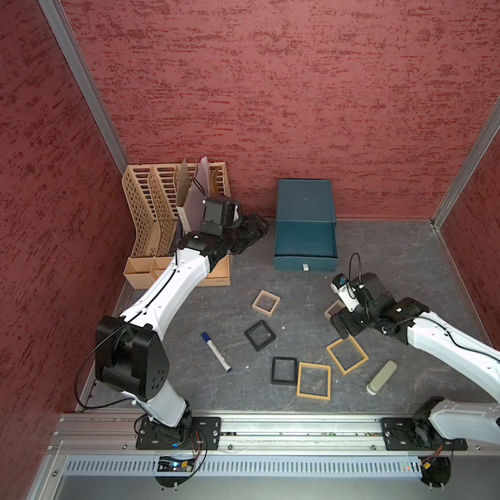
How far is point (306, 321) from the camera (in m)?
0.958
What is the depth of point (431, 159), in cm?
105.2
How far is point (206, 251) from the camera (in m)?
0.582
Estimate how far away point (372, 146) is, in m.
1.012
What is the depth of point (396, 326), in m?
0.585
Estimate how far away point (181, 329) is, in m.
0.931
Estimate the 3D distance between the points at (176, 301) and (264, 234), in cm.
29.9
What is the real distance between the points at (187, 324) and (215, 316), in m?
0.087
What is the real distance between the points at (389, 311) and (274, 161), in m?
0.672
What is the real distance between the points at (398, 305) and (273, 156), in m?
0.667
